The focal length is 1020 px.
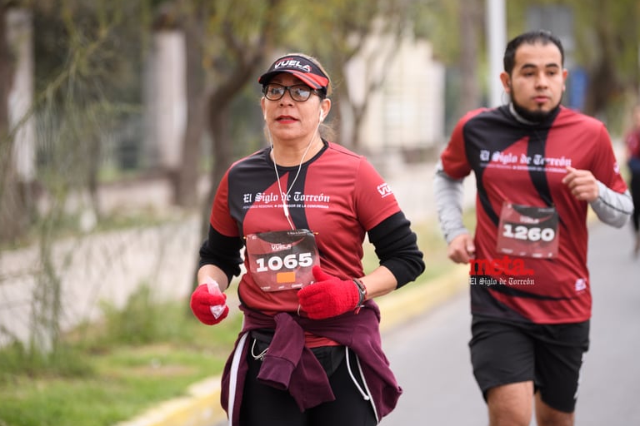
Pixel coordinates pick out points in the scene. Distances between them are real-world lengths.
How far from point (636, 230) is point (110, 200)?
9918 millimetres

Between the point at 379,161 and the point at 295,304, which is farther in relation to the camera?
the point at 379,161

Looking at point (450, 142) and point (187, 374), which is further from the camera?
point (187, 374)

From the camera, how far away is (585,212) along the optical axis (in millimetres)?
4433

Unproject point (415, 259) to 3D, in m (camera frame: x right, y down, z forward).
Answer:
(0.32, 0.16, 3.44)

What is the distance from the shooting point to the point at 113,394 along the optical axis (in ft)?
20.0

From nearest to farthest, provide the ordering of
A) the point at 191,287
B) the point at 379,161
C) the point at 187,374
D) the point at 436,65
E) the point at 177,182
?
1. the point at 187,374
2. the point at 191,287
3. the point at 177,182
4. the point at 379,161
5. the point at 436,65

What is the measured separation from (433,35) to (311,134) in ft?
69.8

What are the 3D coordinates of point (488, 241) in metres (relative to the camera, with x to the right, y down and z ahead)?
(0.74, 0.13, 4.47)

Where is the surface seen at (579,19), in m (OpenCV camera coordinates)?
(6.52, -4.87, 25.65)

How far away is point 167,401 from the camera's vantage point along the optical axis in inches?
240

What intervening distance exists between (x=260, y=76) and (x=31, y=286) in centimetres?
387

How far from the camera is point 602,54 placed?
30.1m

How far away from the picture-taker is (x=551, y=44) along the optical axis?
14.3 feet

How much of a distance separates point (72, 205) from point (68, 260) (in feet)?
7.06

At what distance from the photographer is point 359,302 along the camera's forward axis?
3270mm

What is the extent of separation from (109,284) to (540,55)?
6.68m

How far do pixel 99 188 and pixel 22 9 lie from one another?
18.4 ft

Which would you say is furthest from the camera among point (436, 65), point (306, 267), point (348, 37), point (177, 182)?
point (436, 65)

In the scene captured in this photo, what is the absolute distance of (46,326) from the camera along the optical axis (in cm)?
632

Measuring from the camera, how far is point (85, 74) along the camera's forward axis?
6.30 meters

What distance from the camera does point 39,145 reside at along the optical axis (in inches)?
249

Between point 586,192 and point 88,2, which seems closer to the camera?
point 586,192
